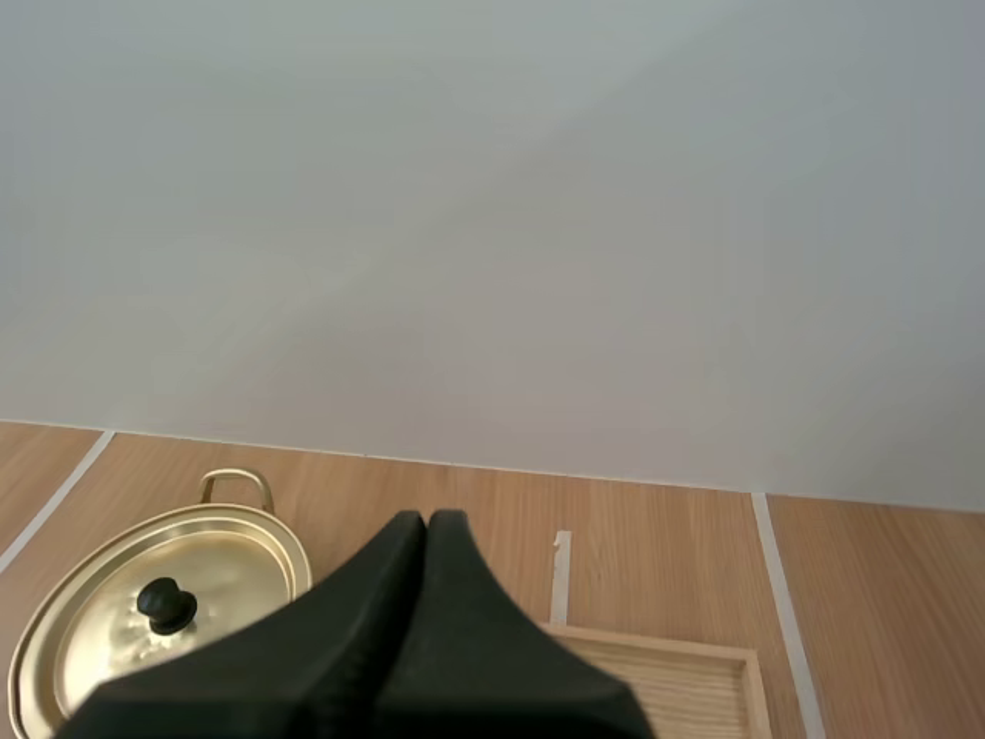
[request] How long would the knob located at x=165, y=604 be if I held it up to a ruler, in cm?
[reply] 3.3 cm
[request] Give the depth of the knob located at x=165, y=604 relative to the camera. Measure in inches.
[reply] 13.7 in
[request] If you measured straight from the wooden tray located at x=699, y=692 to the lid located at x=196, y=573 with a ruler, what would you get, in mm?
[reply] 339 mm
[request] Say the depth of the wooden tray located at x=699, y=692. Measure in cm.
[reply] 38.6 cm
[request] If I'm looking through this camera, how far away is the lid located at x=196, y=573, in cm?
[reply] 39.0 cm
